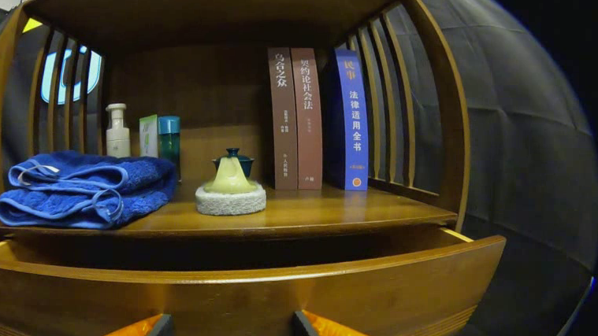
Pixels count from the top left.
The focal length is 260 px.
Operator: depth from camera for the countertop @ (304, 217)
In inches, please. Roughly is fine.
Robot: 9
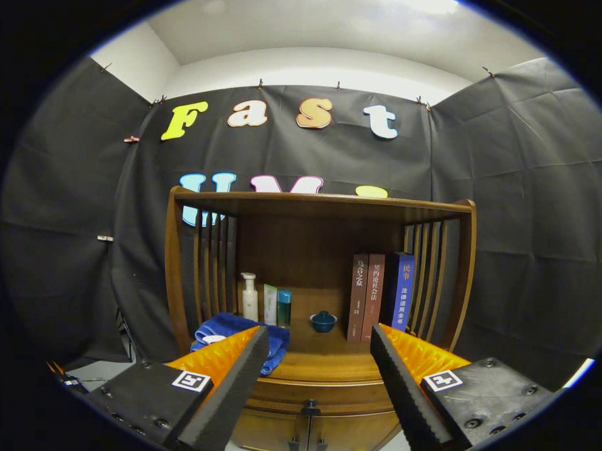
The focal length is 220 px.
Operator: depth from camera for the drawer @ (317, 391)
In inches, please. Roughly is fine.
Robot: 11
